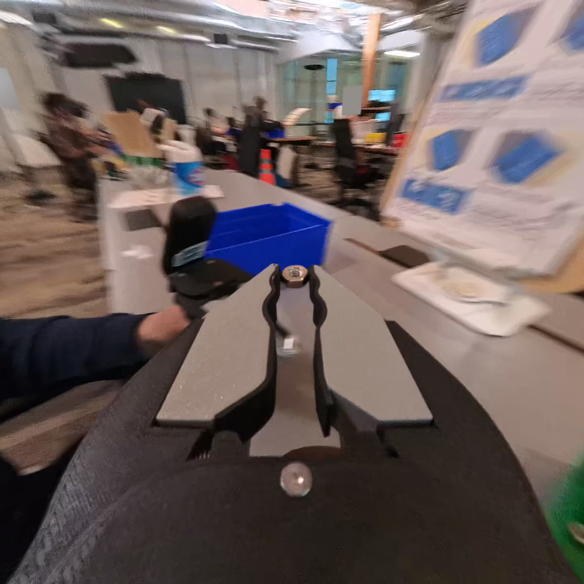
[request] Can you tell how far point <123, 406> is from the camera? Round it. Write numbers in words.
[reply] Three inches
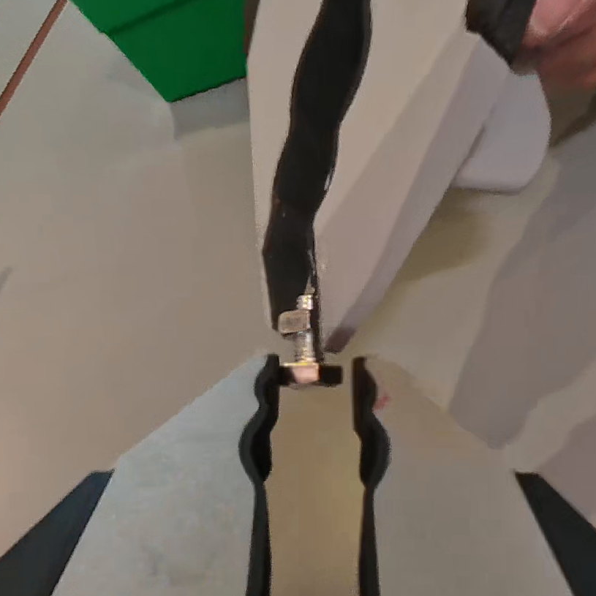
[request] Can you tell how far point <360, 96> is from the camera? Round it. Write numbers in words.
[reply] Five inches
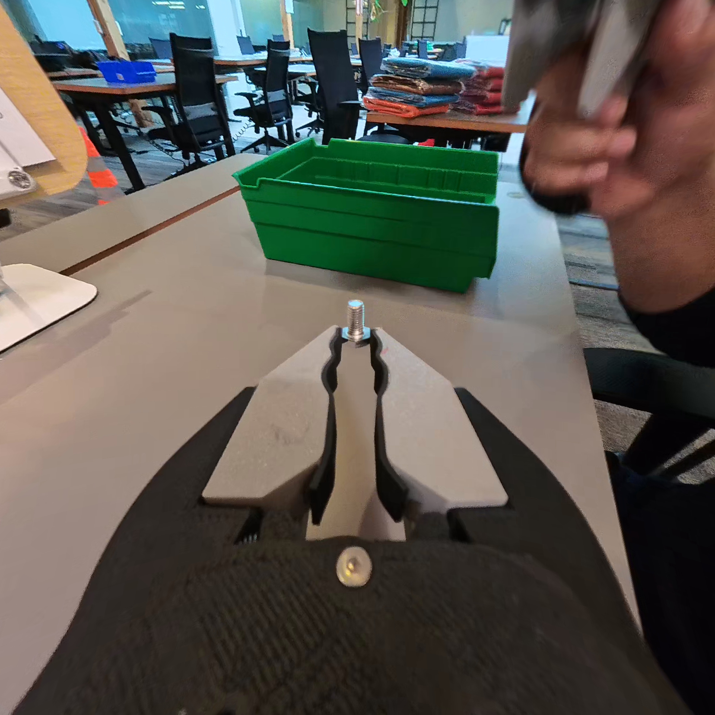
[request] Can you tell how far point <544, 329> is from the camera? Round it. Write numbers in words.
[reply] Twelve inches
